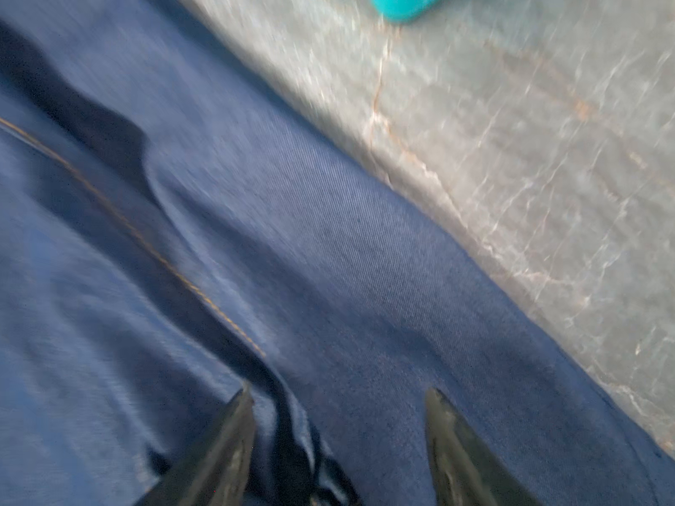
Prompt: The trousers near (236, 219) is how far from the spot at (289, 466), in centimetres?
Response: 11.8 cm

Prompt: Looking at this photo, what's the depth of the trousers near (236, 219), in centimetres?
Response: 14.3 cm

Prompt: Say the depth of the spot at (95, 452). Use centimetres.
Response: 13.5 cm

